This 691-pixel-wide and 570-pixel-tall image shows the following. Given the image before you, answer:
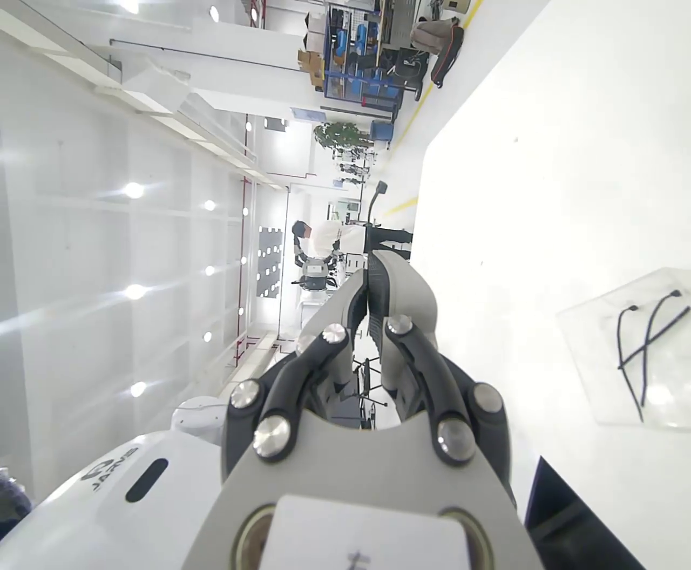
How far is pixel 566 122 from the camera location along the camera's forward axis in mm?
293

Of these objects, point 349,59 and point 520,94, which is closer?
point 520,94

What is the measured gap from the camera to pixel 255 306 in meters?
7.125

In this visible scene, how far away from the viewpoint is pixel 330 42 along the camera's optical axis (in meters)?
3.919

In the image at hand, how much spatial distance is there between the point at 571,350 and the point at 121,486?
64.2 cm

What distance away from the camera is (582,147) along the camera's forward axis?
268mm

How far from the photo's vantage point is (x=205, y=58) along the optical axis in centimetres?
410.7

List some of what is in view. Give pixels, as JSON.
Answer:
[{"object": "spare zip ties", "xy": [638, 351]}, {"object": "clear plastic sheet", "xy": [595, 346]}]

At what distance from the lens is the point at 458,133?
0.604m

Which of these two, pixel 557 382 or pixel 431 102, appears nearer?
pixel 557 382

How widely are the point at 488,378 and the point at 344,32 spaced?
5.230 meters

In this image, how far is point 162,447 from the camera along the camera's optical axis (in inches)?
17.13

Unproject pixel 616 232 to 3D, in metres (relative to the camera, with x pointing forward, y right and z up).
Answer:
(0.226, 0.235, 0.032)

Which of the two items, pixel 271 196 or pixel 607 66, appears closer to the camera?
pixel 607 66

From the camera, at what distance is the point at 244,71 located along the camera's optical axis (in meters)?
4.234

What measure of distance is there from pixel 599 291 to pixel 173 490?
64.2 centimetres

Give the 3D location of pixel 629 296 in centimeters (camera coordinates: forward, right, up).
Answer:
(21.1, 23.1, -2.6)

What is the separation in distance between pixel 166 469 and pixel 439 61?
341.1cm
